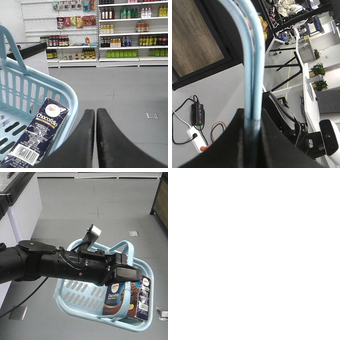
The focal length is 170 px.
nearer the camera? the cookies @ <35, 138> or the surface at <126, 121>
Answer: The cookies @ <35, 138>
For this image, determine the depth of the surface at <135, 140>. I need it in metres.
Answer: Approx. 1.53 meters
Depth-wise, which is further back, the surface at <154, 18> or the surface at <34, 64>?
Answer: The surface at <154, 18>
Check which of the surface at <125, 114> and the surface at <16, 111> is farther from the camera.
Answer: The surface at <125, 114>
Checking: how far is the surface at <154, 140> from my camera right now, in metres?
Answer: Approx. 1.49 meters
